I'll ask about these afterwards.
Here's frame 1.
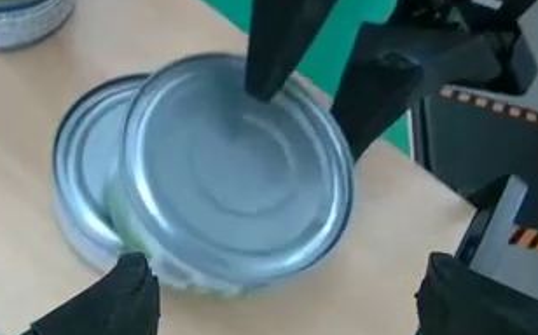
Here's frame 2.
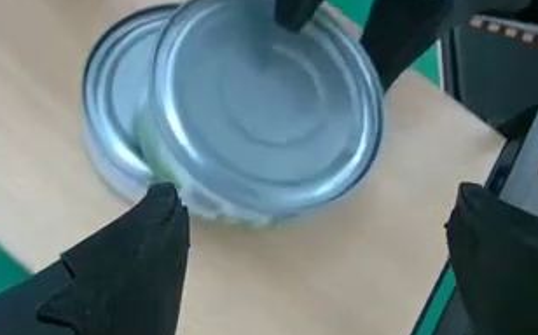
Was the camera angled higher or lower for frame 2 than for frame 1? Lower
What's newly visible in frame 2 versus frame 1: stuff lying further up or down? Down
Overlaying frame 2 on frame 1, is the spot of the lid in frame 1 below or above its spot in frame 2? Below
